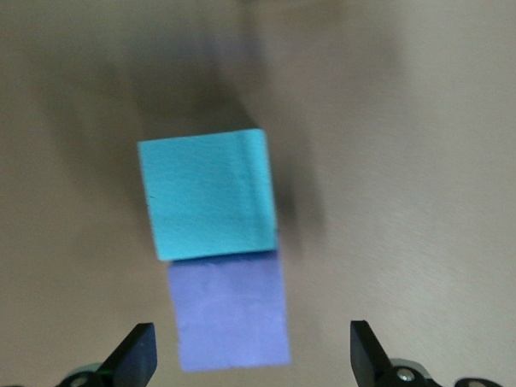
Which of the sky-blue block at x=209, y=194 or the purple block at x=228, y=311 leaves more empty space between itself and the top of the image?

the purple block

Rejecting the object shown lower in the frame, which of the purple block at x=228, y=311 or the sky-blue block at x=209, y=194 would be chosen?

the sky-blue block

